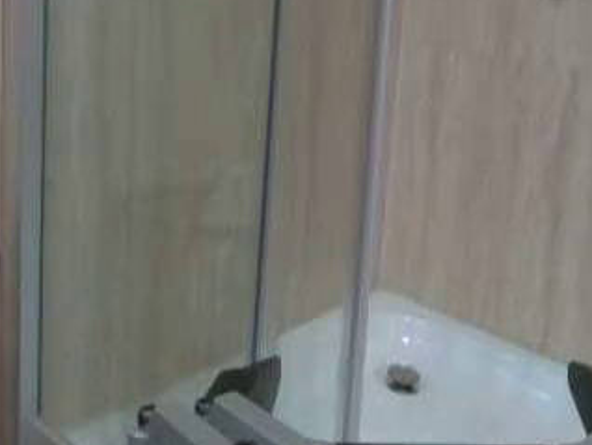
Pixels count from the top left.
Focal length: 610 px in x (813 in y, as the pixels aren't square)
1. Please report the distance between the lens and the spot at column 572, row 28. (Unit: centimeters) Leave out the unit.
110.8
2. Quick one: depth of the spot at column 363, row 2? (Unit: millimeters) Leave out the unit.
521
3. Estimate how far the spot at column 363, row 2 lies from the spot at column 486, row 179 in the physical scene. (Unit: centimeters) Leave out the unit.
80.0
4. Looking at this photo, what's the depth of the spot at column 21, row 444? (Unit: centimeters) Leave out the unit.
82.7
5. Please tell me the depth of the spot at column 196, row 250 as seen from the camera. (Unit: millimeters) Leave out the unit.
653
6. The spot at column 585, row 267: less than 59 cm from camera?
No
